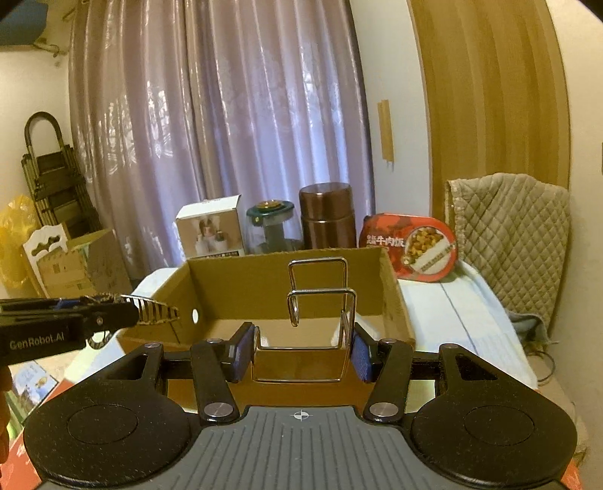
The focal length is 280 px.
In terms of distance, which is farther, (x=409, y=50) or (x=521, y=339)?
(x=521, y=339)

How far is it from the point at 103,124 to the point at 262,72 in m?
1.07

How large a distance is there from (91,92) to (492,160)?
2.12 m

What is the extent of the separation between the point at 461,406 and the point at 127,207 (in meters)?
1.90

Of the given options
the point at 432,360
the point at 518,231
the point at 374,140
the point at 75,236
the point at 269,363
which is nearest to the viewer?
the point at 432,360

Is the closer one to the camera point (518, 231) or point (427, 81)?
point (427, 81)

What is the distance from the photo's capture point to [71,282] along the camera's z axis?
3.082ft

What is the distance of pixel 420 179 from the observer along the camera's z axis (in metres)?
0.66

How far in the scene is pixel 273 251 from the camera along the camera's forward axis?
58.4 cm

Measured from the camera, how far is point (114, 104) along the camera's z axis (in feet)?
4.08

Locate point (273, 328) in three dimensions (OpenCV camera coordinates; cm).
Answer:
(-4.6, 11.5, 47.0)

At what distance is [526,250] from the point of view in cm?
55.3

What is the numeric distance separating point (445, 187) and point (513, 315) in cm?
38.8

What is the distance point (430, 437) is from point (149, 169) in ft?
5.75

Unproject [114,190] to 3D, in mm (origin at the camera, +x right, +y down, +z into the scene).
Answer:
(-1197, -453, 1484)

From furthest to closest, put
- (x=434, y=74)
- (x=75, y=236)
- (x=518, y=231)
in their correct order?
(x=75, y=236), (x=518, y=231), (x=434, y=74)

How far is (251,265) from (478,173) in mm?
559

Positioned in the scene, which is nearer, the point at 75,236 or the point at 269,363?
the point at 269,363

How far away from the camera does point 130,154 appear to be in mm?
1378

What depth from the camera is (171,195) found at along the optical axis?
149.0 cm

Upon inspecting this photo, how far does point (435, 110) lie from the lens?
0.51 meters

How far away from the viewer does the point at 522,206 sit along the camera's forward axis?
523 mm

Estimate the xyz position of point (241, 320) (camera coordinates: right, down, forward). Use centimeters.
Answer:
(-10.7, 10.8, 50.0)
